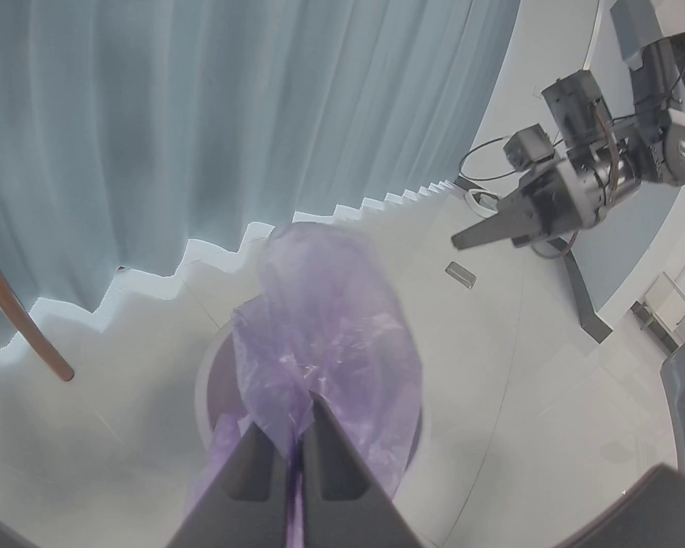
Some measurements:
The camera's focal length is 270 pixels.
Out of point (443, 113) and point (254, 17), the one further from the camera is point (443, 113).
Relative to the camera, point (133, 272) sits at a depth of 51.8cm.
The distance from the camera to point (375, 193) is 114.1cm.
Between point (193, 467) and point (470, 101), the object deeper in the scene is point (470, 101).
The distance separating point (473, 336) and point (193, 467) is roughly 74.4cm.
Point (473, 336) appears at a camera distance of 74.5cm.
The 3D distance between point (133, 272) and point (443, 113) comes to 140.5cm.
